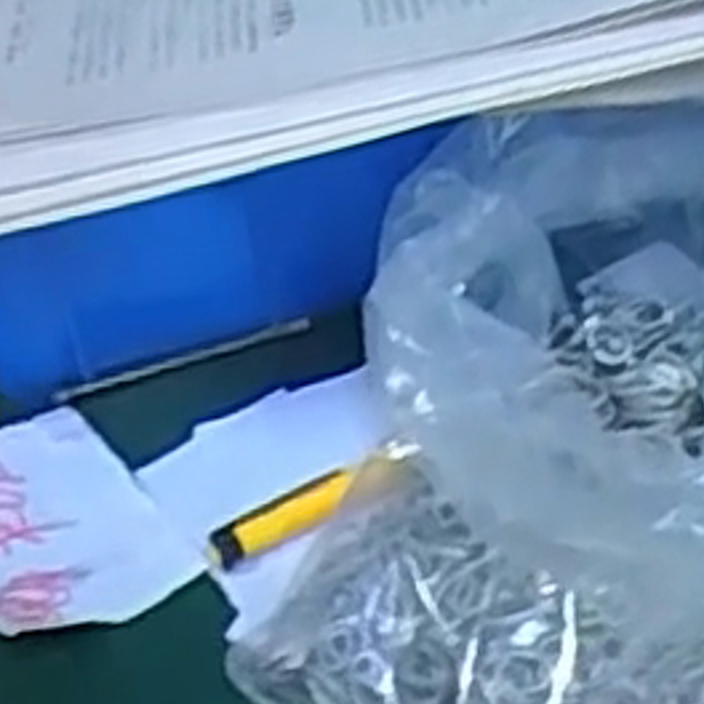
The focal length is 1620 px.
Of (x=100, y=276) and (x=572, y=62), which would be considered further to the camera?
(x=100, y=276)

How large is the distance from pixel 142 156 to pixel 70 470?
10.8 centimetres

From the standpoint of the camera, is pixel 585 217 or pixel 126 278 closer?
pixel 585 217

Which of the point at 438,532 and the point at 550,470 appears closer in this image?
the point at 550,470

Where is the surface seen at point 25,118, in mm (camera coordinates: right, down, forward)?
(-79, -57, 395)

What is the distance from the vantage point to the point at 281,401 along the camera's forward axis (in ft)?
1.507

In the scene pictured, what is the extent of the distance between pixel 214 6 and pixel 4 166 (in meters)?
0.075

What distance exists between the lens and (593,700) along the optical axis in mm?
362

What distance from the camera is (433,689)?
376mm

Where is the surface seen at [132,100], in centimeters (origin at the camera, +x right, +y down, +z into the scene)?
(-5.3, -6.1, 39.1)

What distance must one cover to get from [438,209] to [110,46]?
92 millimetres

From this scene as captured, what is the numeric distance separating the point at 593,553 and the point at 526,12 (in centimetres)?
13.1

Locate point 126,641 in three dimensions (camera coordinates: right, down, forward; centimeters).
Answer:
(-5.5, 7.1, 41.2)

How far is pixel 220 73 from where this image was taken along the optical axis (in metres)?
0.400

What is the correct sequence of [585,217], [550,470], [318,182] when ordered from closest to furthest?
[550,470], [585,217], [318,182]

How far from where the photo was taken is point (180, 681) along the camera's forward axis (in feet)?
1.314

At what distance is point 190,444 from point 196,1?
120mm

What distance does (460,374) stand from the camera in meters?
0.348

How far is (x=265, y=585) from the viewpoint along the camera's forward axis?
0.415 m

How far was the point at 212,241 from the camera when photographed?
1.608 ft

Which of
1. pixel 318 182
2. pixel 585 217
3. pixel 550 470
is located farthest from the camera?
pixel 318 182

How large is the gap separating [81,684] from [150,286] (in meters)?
0.135

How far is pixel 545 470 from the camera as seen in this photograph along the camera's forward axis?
33.3 centimetres
